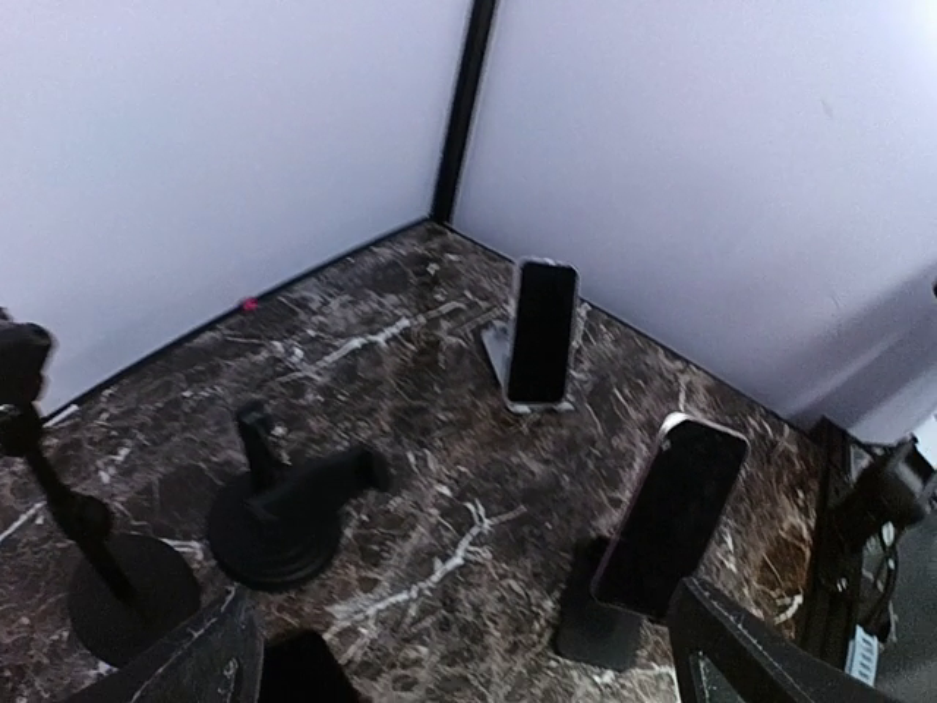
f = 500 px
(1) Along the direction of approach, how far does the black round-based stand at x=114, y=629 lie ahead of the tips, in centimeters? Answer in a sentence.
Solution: The gripper's remaining advance to be level with the black round-based stand at x=114, y=629 is 9.9 centimeters.
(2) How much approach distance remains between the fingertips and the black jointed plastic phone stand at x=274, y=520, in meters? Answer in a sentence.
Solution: In the pointing direction, the distance still to close between the jaws and the black jointed plastic phone stand at x=274, y=520 is 0.111 meters.
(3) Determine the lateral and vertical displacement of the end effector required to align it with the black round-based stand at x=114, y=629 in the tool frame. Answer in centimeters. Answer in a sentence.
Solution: The in-plane displacement from the gripper axis to the black round-based stand at x=114, y=629 amounts to 25.0 centimeters left and 20.3 centimeters down.
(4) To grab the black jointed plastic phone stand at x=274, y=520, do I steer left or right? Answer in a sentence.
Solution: In the photo, the black jointed plastic phone stand at x=274, y=520 is found to the left of the gripper.
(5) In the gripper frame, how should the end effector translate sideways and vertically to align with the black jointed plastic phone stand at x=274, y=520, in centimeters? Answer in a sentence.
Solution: The in-plane displacement from the gripper axis to the black jointed plastic phone stand at x=274, y=520 amounts to 9.3 centimeters left and 8.1 centimeters down.
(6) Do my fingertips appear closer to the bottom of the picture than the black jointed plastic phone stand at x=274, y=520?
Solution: Yes.
